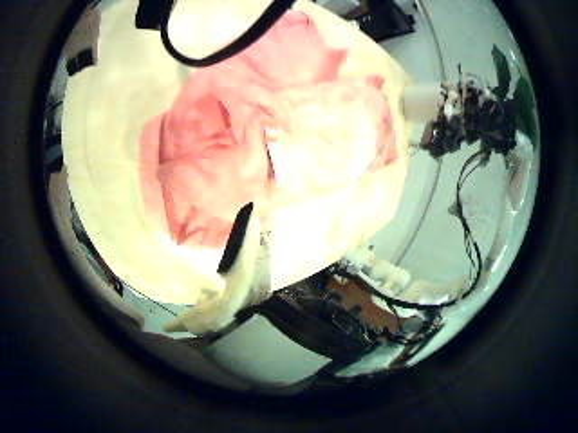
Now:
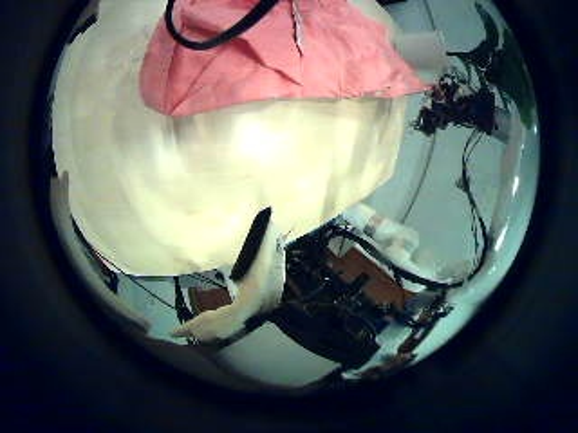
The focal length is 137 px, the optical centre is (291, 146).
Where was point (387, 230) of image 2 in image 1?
[383, 270]
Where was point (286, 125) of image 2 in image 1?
[301, 210]
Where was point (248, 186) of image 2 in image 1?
[270, 252]
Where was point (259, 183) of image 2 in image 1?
[278, 248]
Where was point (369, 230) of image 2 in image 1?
[366, 269]
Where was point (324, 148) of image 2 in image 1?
[330, 217]
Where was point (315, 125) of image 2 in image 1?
[324, 204]
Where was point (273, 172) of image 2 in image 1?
[289, 241]
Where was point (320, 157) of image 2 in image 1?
[327, 224]
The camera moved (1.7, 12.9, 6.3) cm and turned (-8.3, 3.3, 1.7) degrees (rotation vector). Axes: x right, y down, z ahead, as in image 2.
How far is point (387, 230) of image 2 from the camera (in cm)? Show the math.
Same point in image 1: (383, 270)
Lens distortion: too large to triangulate
Depth ~ 34.8 cm
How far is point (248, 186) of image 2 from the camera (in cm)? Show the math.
Same point in image 1: (270, 252)
Lens distortion: too large to triangulate
Depth ~ 21.8 cm
